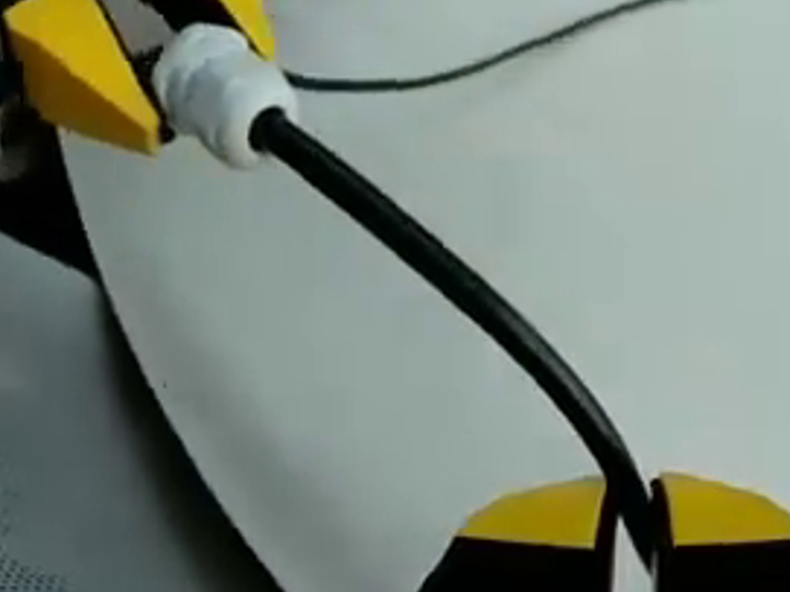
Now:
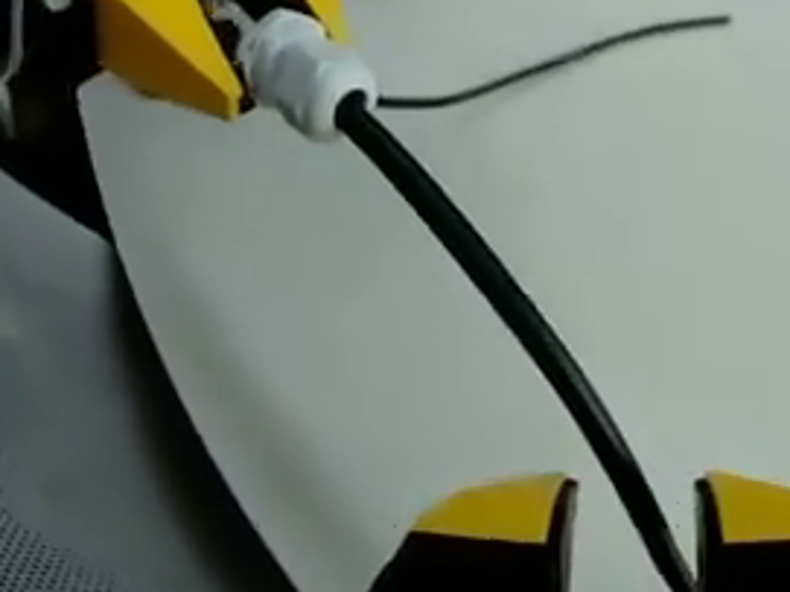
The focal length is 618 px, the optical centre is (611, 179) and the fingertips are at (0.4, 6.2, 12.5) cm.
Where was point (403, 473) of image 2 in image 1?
[411, 490]
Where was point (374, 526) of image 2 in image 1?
[379, 543]
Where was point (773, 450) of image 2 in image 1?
[783, 431]
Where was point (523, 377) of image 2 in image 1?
[511, 377]
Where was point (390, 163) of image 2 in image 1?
[325, 176]
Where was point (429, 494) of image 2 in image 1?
[469, 502]
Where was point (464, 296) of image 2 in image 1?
[430, 301]
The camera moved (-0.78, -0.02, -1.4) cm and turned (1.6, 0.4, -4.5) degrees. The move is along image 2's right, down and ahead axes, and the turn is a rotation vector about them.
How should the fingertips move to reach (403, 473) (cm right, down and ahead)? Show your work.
In image 1: (411, 490)
Lens distortion: too large to triangulate
Depth by eye: about 22.7 cm
Right of the camera: about -8.7 cm
Down from the camera: about 12.3 cm
From the fingertips = (right, down, depth) - fingertips = (-8.7, 12.3, 22.7) - (0.4, 6.2, 12.5) = (-9.1, 6.1, 10.2) cm
Between the fingers? no
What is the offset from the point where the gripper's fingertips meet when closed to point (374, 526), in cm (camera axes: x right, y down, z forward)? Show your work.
In image 1: (379, 543)
Lens distortion: too large to triangulate
Depth by eye: about 20.9 cm
Right of the camera: about -9.6 cm
Down from the camera: about 14.1 cm
From the fingertips = (right, down, depth) - fingertips = (-9.6, 14.1, 20.9) - (0.4, 6.2, 12.5) = (-10.0, 7.9, 8.4) cm
Between the fingers? no
